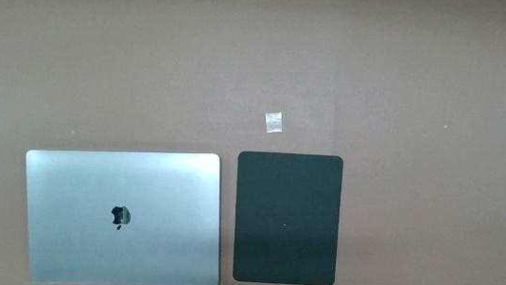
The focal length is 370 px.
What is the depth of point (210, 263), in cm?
57.9
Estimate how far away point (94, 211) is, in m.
0.575
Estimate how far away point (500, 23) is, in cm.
54.6
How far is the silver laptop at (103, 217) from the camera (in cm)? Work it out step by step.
Physical size ≈ 30.6 cm
Edges: (28, 216), (219, 220)
Apparent size = √((219 - 28)² + (220 - 216)²) = 191 px
Depth = focal length × physical size / apparent size = 370 × 30.6 / 191 = 59.3 cm
